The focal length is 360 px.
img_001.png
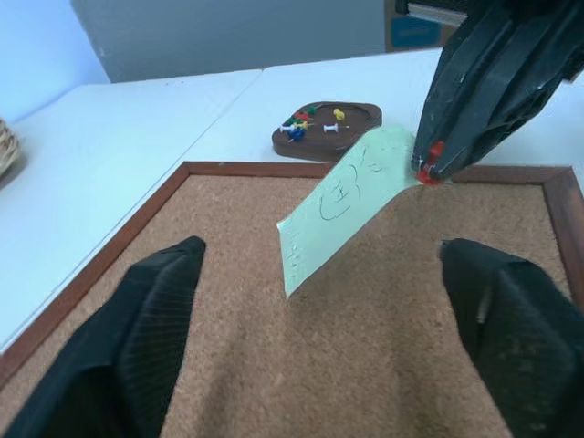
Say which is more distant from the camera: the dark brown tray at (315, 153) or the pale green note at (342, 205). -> dark brown tray
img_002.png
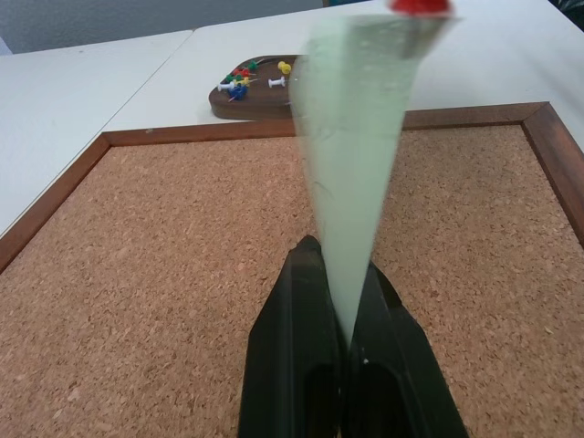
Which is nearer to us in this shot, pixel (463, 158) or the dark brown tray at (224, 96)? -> pixel (463, 158)
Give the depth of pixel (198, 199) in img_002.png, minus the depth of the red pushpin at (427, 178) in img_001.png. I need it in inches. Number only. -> 3.2
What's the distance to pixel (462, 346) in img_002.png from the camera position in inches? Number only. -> 4.5
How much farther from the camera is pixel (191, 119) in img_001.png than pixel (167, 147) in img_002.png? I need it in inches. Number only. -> 8.0
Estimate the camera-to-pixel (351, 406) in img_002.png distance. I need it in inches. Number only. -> 2.4
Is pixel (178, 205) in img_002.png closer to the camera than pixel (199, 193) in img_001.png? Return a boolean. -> True
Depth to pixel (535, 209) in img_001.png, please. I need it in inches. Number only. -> 8.0
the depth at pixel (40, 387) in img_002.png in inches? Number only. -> 5.1
